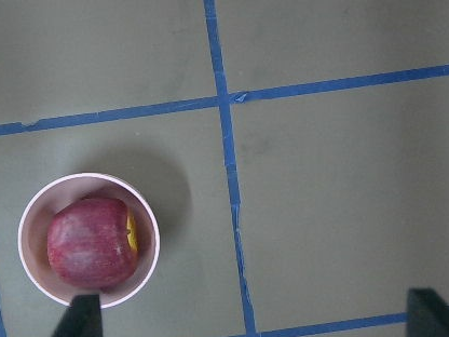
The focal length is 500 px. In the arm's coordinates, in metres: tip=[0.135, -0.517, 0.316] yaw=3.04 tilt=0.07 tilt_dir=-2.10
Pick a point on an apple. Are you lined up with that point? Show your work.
Apple: pixel (93, 244)
Going straight down, the gripper lands at: (220, 168)
Offset right in the image ≈ -0.111 m
Offset up in the image ≈ -0.055 m
Image right, in the arm's axes = (cos(yaw), sin(yaw)) = (cos(3.04), sin(3.04)) = (-0.995, 0.101)
Image up, in the arm's axes = (-sin(yaw), cos(yaw)) = (-0.101, -0.995)
Move = offset right · image right + offset up · image up = -0.111 · (-0.995, 0.101) + (-0.055) · (-0.101, -0.995) = (0.116, 0.044) m
New position = tip + move = (0.135, -0.517) + (0.116, 0.044) = (0.251, -0.473) m
Distance to move = √(0.116² + 0.044²) = 0.124 m
Lined up (within 0.02 m)? 0.124 ≥ 0.02, so no
